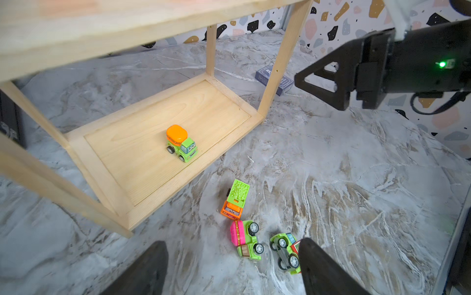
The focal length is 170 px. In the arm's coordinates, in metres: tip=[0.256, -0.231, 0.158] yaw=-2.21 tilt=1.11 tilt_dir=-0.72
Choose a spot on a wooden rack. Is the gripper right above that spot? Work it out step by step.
Wooden rack: pixel (135, 175)
Spot straight below the gripper: (212, 267)
Error right in the image ≈ -0.122 m
Error up in the image ≈ 0.102 m
Image right, in the arm's axes = (cos(yaw), sin(yaw)) = (cos(-2.21), sin(-2.21)) = (-0.597, -0.803)
Image up, in the arm's axes = (-sin(yaw), cos(yaw)) = (0.803, -0.597)
Move = error right × image right + error up × image up = -0.122 × (-0.597, -0.803) + 0.102 × (0.803, -0.597) = (0.155, 0.037) m
Goal = tip + move = (0.256, -0.231) + (0.155, 0.037) = (0.411, -0.194) m
Distance to move = √(0.155² + 0.037²) = 0.159 m
Lined up (within 0.02 m)? 0.159 ≥ 0.02, so no
